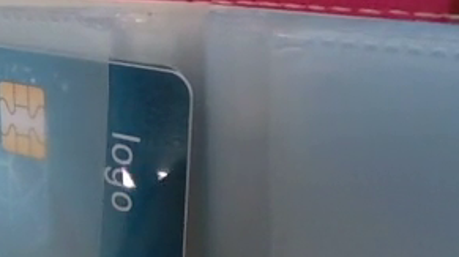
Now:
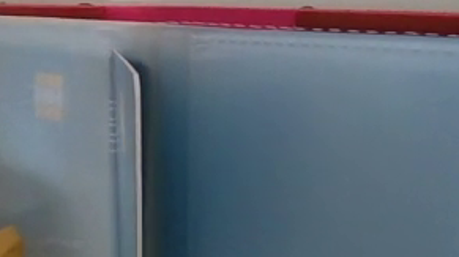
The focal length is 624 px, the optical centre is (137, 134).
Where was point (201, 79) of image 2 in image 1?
[288, 95]
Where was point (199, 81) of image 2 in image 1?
[286, 97]
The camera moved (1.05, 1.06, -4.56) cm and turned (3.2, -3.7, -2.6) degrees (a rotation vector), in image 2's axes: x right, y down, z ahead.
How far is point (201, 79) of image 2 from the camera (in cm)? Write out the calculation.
In image 1: (288, 95)
Lens distortion: small
Without the rotation = (288, 95) rotated by (-3.2, 3.7, 2.6) degrees = (332, 137)
Disparity in x = 332 - 201 = 131 px
Pixels from centre = 332 - 137 = 195 px
Depth = (focal length · move right - pixels from centre · move ahead) / disparity = (624 · 1.05 - 195 · (-4.56)) / 131 = (655.2 - (-889.2)) / 131 = 1544.4 / 131 = 11.8 cm
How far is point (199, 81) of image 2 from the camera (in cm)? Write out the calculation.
In image 1: (286, 97)
Lens distortion: small
Without the rotation = (286, 97) rotated by (-3.2, 3.7, 2.6) degrees = (330, 139)
Disparity in x = 330 - 199 = 131 px
Pixels from centre = 330 - 137 = 193 px
Depth = (focal length · move right - pixels from centre · move ahead) / disparity = (624 · 1.05 - 193 · (-4.56)) / 131 = (655.2 - (-880.08)) / 131 = 1535.28 / 131 = 11.7 cm
